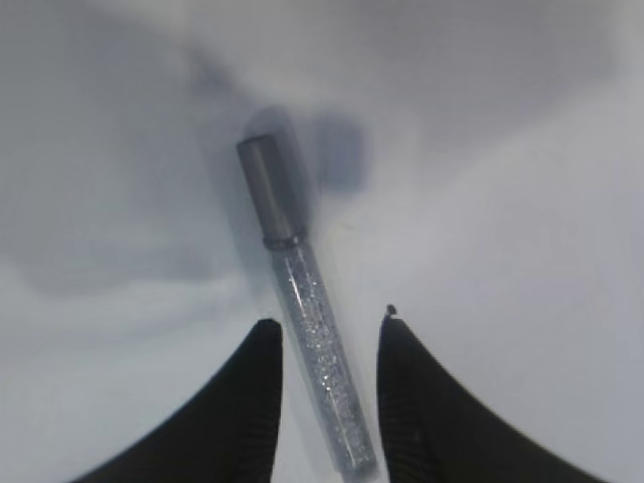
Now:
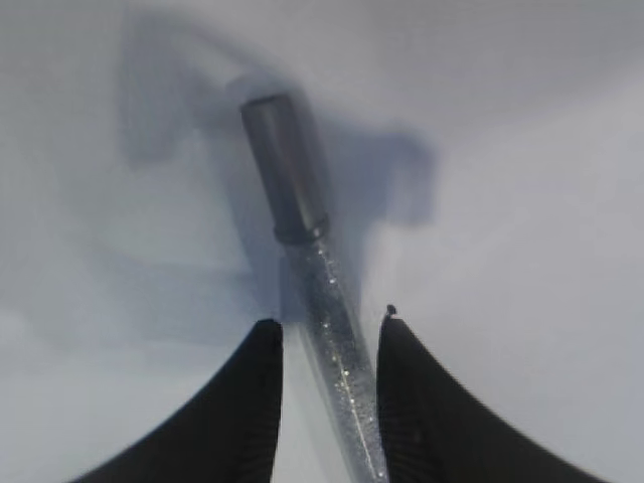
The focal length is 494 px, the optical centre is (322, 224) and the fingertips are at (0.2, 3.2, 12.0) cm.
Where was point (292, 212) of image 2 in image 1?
[276, 226]
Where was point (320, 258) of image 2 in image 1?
[299, 261]
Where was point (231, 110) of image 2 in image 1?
[230, 145]
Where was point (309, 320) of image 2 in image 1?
[296, 314]
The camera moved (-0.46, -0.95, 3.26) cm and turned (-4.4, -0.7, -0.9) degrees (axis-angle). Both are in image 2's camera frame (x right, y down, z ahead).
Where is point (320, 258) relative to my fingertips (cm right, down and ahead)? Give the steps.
Match in image 1: (299, 261)
Lens distortion: small
Without the rotation = (299, 261) rotated by (4.4, 0.7, 0.9) degrees = (305, 223)
Shift in y = 223 − 258 = -35 px
Pixels from centre = 223 − 224 = -1 px
Depth = (focal length × move down − pixels from centre × move ahead) ÷ shift = (494 × (-0.95) − (-1) × 3.26) ÷ (-35) = (-469.3 − (-3.26)) ÷ (-35) = -466.04 ÷ (-35) = 13.3 cm
Right of the camera = (x − centre x) × depth ÷ focal length = (320 − 322) × 13.3 ÷ 494 = -0.1 cm
Down from the camera = (y − centre y) × depth ÷ focal length = (258 − 224) × 13.3 ÷ 494 = 0.9 cm
From the fingertips = (right, down, depth) − fingertips = (-0.1, 0.9, 13.3) − (0.2, 3.2, 12.0) = (-0.3, -2.3, 1.3) cm
Is that point where the fingertips would close? no
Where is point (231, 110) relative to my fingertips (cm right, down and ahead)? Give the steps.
Match in image 1: (230, 145)
Lens distortion: small
Without the rotation = (230, 145) rotated by (4.4, 0.7, 0.9) degrees = (236, 104)
Shift in y = 104 − 110 = -6 px, too small to triangulate
Depth ≈ 11.5 cm
Right of the camera = (x − centre x) × depth ÷ focal length = (231 − 322) × 11.5 ÷ 494 = -2.1 cm
Down from the camera = (y − centre y) × depth ÷ focal length = (110 − 224) × 11.5 ÷ 494 = -2.7 cm
From the fingertips = (right, down, depth) − fingertips = (-2.1, -2.7, 11.5) − (0.2, 3.2, 12.0) = (-2.3, -5.9, -0.5) cm
Is that point where the fingertips would close? no
